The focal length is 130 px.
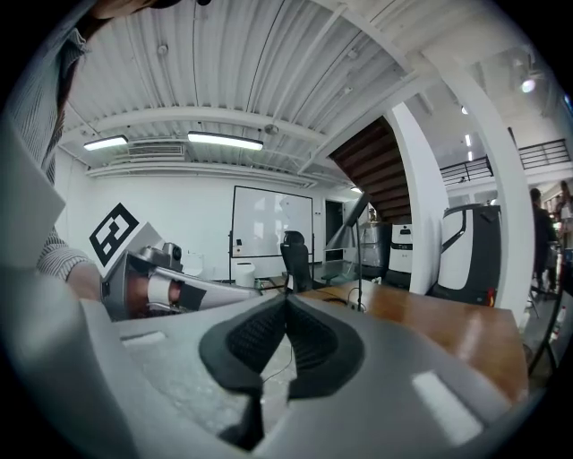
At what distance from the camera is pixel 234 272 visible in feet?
9.160

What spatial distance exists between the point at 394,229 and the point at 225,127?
329.5 centimetres

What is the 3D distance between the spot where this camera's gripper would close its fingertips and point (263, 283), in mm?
2983

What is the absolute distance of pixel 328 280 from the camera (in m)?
1.444

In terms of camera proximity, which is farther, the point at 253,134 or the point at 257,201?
the point at 253,134

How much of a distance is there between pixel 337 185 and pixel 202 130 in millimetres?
3749

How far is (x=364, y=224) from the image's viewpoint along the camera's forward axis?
2530 millimetres

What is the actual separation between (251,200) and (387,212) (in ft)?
10.634

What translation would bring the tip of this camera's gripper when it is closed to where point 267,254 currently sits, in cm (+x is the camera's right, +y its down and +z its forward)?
(-27.8, 27.7, 162.9)

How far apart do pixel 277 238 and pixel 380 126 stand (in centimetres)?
226.1

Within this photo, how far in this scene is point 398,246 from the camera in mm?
1757

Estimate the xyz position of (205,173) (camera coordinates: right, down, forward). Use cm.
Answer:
(-194.4, -129.4, 272.2)

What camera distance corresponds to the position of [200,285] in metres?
0.099

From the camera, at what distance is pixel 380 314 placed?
1.556ft

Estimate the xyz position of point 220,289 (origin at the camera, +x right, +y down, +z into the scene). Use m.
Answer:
(-0.060, 0.053, 0.106)

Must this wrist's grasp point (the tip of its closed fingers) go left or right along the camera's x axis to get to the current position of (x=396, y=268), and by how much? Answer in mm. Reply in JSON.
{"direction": "right", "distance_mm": 1694}

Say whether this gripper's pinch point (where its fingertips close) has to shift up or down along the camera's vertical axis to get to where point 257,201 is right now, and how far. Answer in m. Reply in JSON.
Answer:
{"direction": "up", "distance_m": 0.416}

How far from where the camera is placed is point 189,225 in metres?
2.634

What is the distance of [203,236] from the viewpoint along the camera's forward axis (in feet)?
9.005

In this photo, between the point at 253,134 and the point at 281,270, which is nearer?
the point at 253,134

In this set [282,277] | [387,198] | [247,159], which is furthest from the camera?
[282,277]

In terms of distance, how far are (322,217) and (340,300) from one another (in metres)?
3.533

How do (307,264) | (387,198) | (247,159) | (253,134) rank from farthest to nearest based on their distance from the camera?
(247,159)
(387,198)
(253,134)
(307,264)

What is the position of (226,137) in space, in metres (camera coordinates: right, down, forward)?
(-0.939, -1.384, 1.710)

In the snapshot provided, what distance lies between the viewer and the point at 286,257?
1.676 m

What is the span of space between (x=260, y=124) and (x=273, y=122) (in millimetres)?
215

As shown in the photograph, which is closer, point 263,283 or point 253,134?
point 253,134
